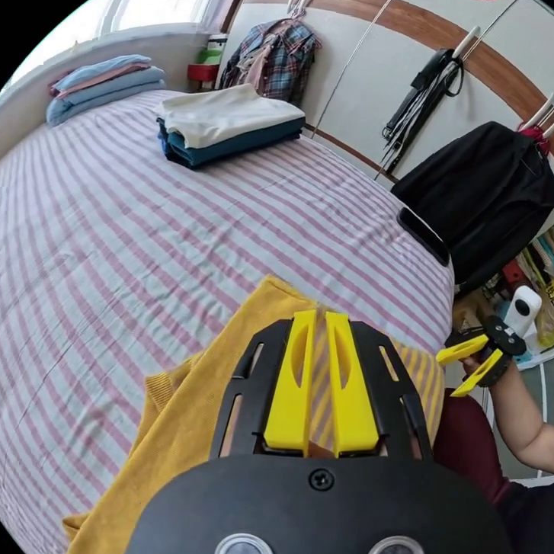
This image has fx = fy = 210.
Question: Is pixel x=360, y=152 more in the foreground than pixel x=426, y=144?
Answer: nope

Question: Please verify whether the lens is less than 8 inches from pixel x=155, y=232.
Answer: nope

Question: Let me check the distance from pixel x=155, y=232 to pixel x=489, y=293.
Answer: 105.0 inches

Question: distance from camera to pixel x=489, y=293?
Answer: 59.3 inches

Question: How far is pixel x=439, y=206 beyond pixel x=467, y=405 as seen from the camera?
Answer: 29.1 inches

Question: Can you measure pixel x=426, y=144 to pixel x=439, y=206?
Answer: 17.0 inches

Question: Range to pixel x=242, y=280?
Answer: 14.4 inches

